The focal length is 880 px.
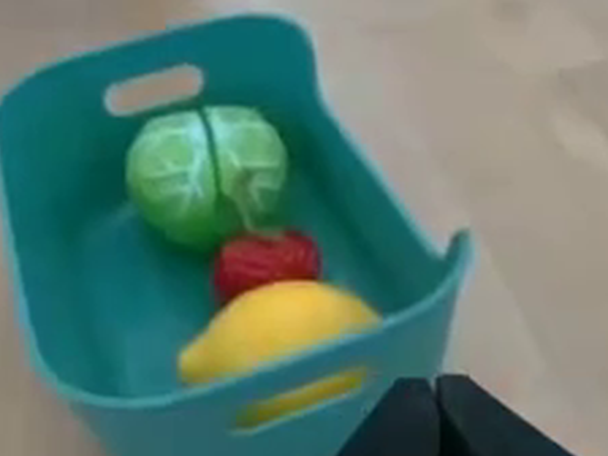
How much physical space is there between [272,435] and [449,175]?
0.495 ft

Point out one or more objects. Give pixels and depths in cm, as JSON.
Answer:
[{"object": "yellow lemon", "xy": [275, 329], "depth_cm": 21.5}]

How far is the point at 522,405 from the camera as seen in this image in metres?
0.239

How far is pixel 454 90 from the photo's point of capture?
362 millimetres

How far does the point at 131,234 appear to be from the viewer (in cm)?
31.0

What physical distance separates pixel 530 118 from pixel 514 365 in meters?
0.126

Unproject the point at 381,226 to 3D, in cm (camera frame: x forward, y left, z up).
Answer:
(26.1, -2.3, 0.0)

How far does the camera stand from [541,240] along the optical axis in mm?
288

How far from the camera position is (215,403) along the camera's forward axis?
0.615 feet

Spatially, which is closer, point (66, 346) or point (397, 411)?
point (397, 411)

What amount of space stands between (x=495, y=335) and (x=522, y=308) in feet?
0.047

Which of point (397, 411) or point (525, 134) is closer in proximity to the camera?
point (397, 411)

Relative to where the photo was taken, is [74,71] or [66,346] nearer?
[66,346]

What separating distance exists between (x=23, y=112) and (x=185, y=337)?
9.0cm

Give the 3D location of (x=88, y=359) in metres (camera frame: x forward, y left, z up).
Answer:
(0.256, 0.062, -0.038)

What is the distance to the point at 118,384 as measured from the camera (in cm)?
25.7

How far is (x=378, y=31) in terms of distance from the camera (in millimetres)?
406

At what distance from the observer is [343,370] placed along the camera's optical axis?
0.195 m
